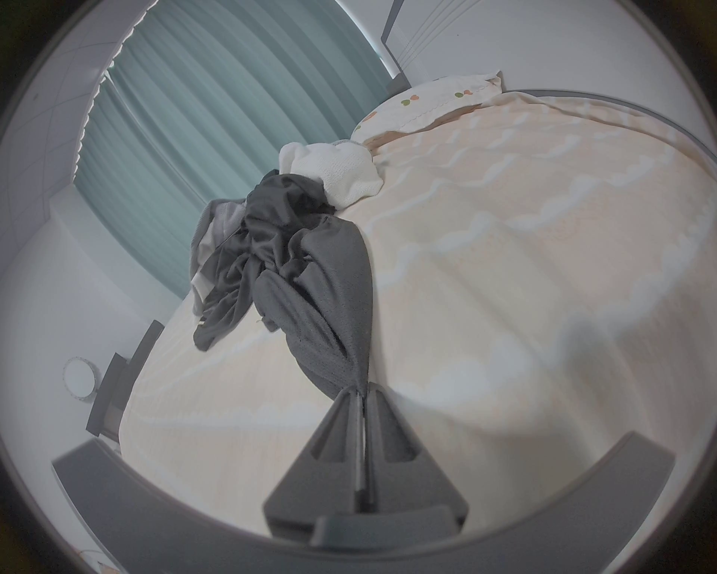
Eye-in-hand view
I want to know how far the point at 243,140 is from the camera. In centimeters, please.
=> 106.5 cm
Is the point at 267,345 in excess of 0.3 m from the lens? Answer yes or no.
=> No
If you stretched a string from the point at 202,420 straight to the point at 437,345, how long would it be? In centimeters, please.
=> 22.3 cm
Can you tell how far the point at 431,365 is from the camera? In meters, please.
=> 0.074 m
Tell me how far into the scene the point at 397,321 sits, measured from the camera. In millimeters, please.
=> 99 mm
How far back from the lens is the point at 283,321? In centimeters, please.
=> 13.0 cm
